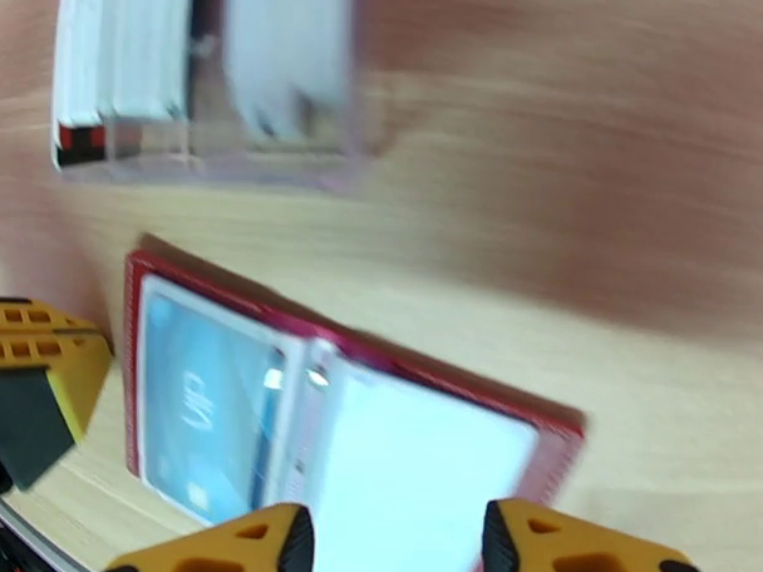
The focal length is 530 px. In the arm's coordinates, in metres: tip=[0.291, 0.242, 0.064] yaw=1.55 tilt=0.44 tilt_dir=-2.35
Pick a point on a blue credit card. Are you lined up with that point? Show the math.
Blue credit card: pixel (211, 390)
Where the gripper would land: (462, 409)
Gap right in the picture: about -0.081 m
Gap up in the picture: about -0.006 m, ignoring height (the point only appears above the landing spot because of the viewpoint)
Picture right, in the arm's axes = (cos(yaw), sin(yaw)) = (cos(1.55), sin(1.55)) = (0.021, 1.000)
Picture up, in the arm's axes = (-sin(yaw), cos(yaw)) = (-1.000, 0.021)
Move = gap right * picture right + gap up * picture up = -0.081 * (0.021, 1.000) + (-0.006) * (-1.000, 0.021) = (0.004, -0.081) m
Goal = tip + move = (0.291, 0.242) + (0.004, -0.081) = (0.295, 0.161) m
Length of the move = sqrt(0.004^2 + (-0.081)^2) = 0.081 m
Lined up (within 0.02 m)? 0.081 >= 0.02, so no
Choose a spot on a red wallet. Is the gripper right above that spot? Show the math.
Red wallet: pixel (556, 425)
Where the gripper would land: (462, 409)
Gap right in the picture: about 0.027 m
Gap up in the picture: about -0.005 m
Picture right, in the arm's axes = (cos(yaw), sin(yaw)) = (cos(1.55), sin(1.55)) = (0.021, 1.000)
Picture up, in the arm's axes = (-sin(yaw), cos(yaw)) = (-1.000, 0.021)
Move = gap right * picture right + gap up * picture up = 0.027 * (0.021, 1.000) + (-0.005) * (-1.000, 0.021) = (0.006, 0.027) m
Goal = tip + move = (0.291, 0.242) + (0.006, 0.027) = (0.297, 0.269) m
Length of the move = sqrt(0.006^2 + 0.027^2) = 0.028 m
Lined up (within 0.02 m)? 0.028 >= 0.02, so no
